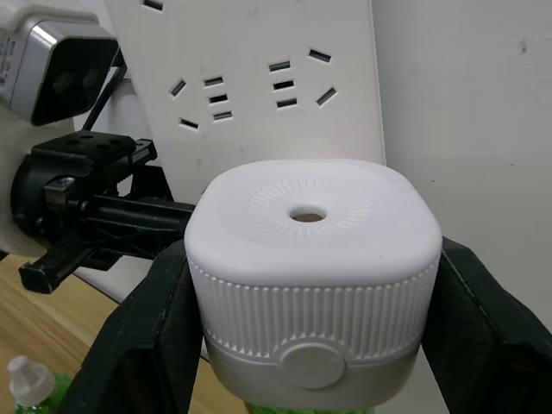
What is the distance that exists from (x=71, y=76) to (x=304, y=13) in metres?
0.091

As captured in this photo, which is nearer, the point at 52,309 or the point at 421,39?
the point at 421,39

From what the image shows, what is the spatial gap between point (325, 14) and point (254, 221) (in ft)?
0.210

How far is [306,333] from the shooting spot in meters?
0.064

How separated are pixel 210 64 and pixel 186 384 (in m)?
0.088

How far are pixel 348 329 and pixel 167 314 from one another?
3.4 cm

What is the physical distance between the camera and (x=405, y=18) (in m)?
0.122

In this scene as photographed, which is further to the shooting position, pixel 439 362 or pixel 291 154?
pixel 291 154

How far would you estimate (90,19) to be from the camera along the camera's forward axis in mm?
132

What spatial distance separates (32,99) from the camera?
11.7 cm

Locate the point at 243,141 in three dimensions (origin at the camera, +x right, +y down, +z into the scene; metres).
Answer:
(-0.011, -0.022, 0.117)

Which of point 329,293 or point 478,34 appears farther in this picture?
point 478,34

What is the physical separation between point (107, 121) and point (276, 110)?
19.4cm

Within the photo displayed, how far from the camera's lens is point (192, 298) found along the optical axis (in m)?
0.077

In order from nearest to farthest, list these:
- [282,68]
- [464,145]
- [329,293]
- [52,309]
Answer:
[329,293] < [282,68] < [464,145] < [52,309]

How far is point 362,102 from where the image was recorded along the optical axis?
0.354 feet

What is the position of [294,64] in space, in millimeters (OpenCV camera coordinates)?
(6, -43, 102)

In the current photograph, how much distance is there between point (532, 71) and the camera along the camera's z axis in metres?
0.112

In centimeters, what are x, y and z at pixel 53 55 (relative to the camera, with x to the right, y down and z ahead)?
(-7.6, -5.2, 11.4)

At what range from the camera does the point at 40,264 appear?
0.124 m

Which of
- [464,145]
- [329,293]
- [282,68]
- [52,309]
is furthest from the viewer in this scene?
[52,309]

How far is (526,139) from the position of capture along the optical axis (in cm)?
12.2

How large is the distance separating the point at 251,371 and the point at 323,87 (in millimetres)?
82
